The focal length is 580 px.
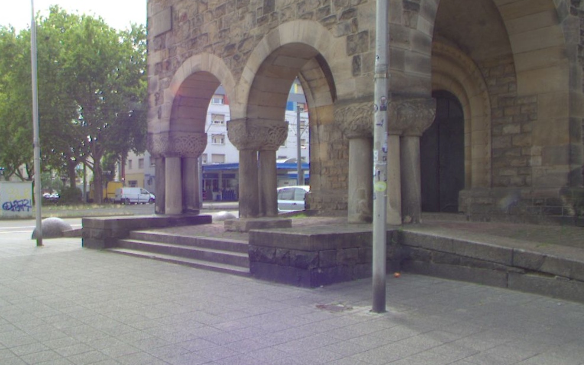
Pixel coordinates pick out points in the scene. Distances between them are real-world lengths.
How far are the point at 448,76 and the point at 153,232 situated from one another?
7891mm

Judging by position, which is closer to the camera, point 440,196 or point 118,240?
point 118,240

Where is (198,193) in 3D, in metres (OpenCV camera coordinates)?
(-2.23, 0.25, 13.61)

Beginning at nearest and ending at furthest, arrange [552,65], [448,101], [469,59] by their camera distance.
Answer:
[552,65], [469,59], [448,101]

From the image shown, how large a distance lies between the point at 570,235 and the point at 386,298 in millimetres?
5967

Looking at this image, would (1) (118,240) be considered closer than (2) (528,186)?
Yes

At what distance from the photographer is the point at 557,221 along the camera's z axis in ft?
40.9

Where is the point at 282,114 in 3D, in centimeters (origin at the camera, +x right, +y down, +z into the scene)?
(-24, -128, 1157)

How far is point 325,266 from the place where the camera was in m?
7.51

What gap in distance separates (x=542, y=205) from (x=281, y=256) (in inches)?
277

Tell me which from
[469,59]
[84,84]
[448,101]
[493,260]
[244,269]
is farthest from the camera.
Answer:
[84,84]

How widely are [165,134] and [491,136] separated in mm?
7090

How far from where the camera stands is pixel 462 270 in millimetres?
7894

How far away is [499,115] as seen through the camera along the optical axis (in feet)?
43.8

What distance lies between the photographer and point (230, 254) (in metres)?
9.10

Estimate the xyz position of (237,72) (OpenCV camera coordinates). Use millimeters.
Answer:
(-1061, -2021, 11162)

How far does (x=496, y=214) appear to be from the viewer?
13.3 m

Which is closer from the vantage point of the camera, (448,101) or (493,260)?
(493,260)

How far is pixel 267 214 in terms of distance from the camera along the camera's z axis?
37.6ft

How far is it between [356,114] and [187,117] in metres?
5.44

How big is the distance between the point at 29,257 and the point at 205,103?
5.23 metres

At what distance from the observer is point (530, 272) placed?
7.26 m

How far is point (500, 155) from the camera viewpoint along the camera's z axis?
13324 mm
